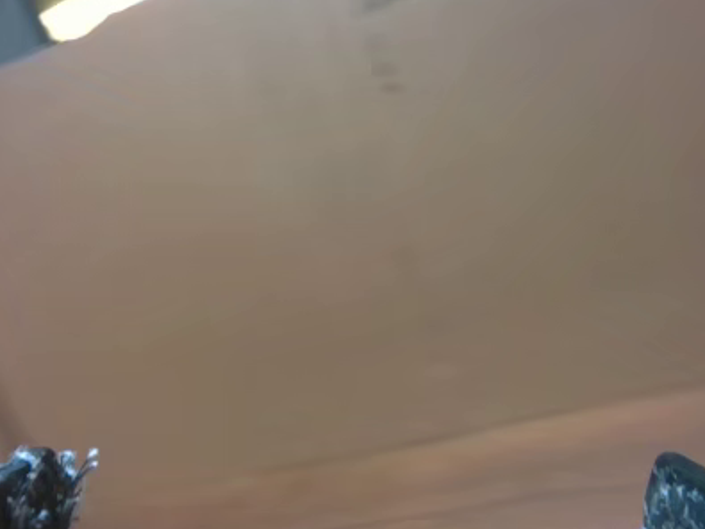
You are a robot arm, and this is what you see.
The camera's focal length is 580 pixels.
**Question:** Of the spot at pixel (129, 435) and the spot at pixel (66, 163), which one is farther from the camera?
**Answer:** spot at pixel (129, 435)

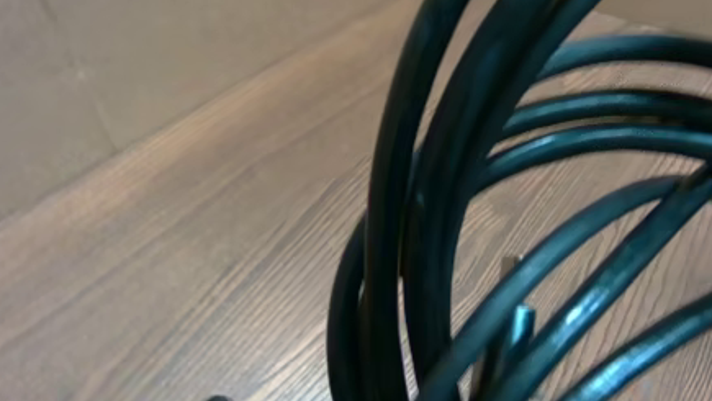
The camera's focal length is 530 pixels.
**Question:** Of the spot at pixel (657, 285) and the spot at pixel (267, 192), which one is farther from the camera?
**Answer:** spot at pixel (267, 192)

